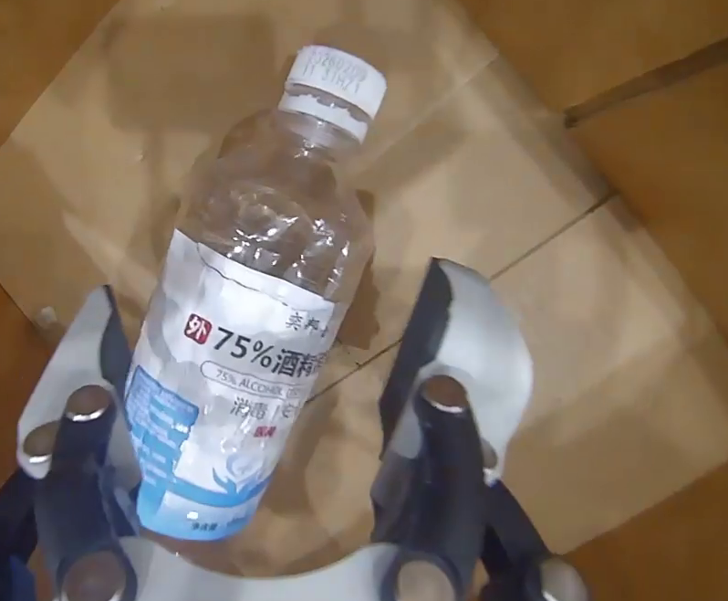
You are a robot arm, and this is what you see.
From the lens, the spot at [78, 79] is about 15.4 cm away.
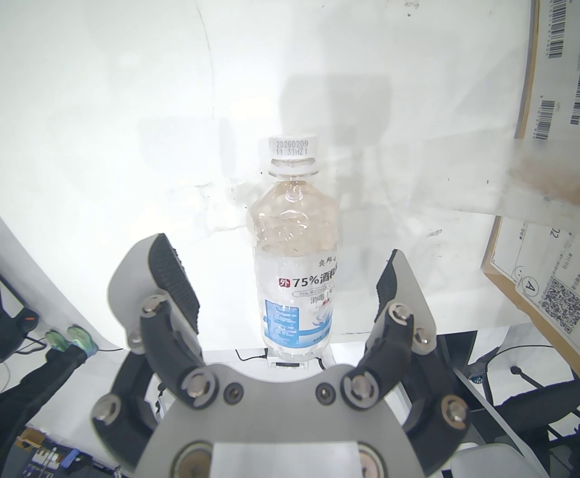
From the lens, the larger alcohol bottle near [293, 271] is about 13.9 cm away.
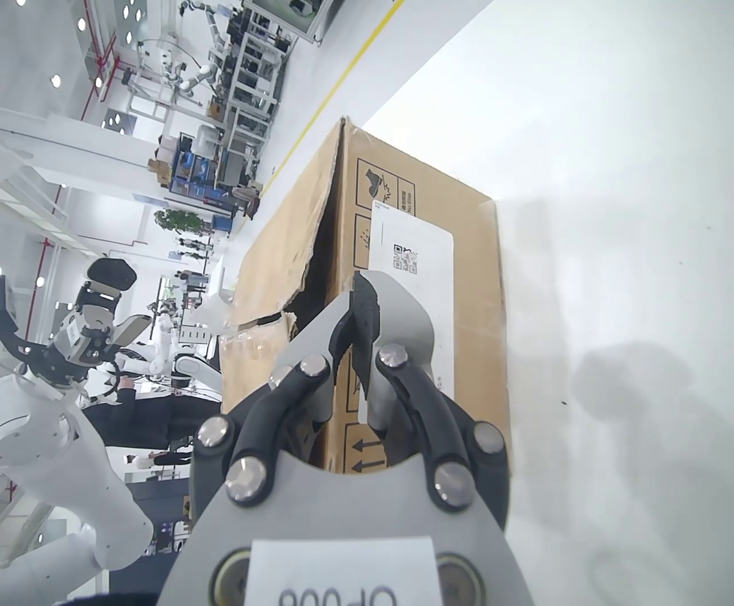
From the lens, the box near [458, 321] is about 19.5 cm away.
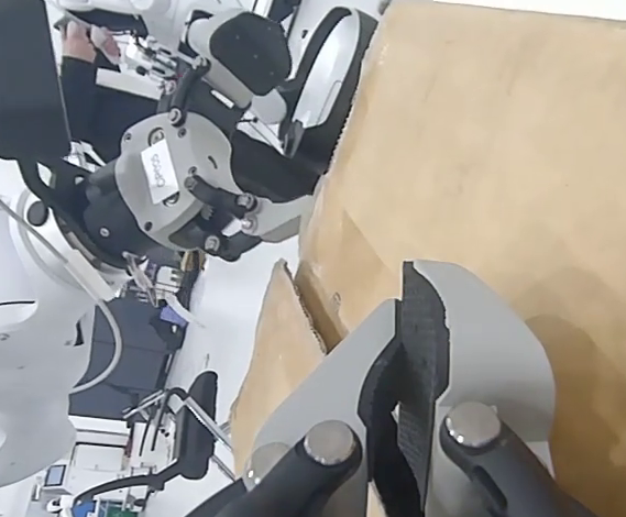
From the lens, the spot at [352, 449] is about 8.0 cm away.
